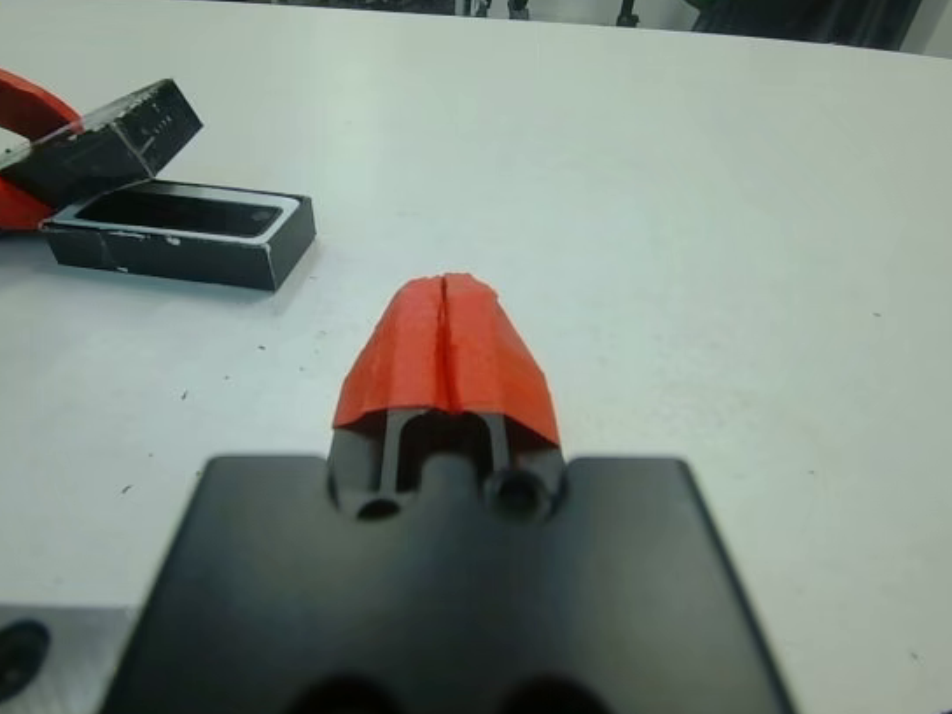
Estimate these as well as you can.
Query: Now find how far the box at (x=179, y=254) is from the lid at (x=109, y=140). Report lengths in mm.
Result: 58 millimeters
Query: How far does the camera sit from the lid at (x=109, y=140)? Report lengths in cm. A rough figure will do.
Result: 22 centimeters
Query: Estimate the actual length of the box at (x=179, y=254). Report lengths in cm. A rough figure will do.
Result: 11 centimeters
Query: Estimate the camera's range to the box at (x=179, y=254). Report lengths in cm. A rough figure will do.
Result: 22 centimeters
